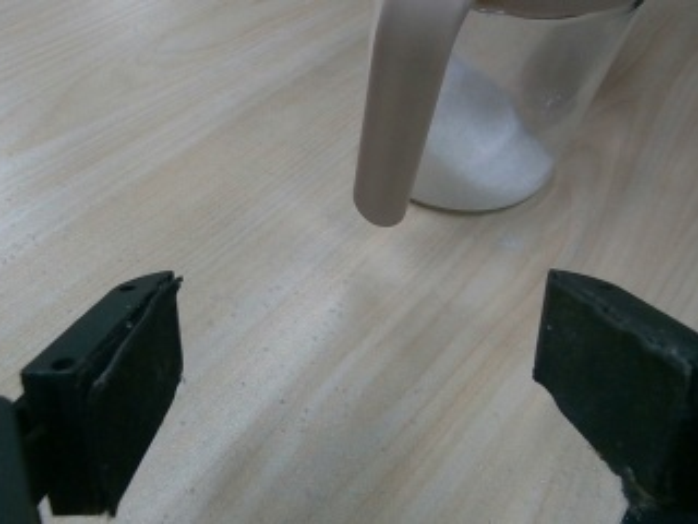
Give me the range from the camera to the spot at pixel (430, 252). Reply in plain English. The distance from the camera to the spot at pixel (430, 252) is 171 mm.
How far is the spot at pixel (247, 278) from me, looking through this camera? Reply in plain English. The camera is separated from the spot at pixel (247, 278) by 159 mm.
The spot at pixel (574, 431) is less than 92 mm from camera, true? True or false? false
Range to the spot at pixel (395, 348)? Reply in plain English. From the viewpoint of this photo, the spot at pixel (395, 348) is 148 mm away.
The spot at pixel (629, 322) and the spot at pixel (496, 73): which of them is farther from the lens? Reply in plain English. Between the spot at pixel (629, 322) and the spot at pixel (496, 73), the object deeper in the scene is the spot at pixel (496, 73).
